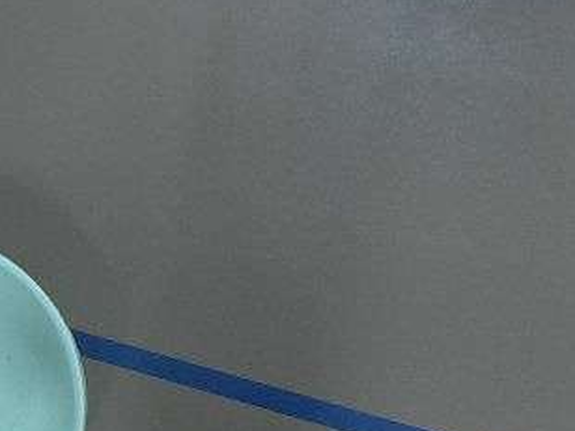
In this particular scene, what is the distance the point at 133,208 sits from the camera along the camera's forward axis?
14.87 inches

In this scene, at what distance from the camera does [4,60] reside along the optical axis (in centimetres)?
38.7

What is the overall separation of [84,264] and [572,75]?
22.9 cm

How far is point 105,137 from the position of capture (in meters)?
0.38

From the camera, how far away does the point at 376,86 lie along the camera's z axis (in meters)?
0.38

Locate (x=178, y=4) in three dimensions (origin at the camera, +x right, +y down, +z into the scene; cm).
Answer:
(-4.9, -9.5, 38.8)

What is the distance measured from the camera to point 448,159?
376 millimetres

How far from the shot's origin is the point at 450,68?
1.249ft

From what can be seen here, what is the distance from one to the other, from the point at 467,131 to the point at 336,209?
0.07 m

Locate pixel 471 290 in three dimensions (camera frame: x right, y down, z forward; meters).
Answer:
(0.079, 0.032, 0.369)

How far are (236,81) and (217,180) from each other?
45 mm

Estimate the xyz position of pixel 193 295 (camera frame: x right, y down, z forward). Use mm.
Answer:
(-41, 35, 372)

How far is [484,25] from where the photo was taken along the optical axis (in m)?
0.38

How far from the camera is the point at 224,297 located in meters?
0.37

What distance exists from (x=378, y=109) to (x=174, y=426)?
0.534 ft

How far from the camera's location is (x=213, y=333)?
370 mm

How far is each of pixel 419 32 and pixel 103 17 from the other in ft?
0.47

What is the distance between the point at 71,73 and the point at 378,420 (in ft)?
0.67
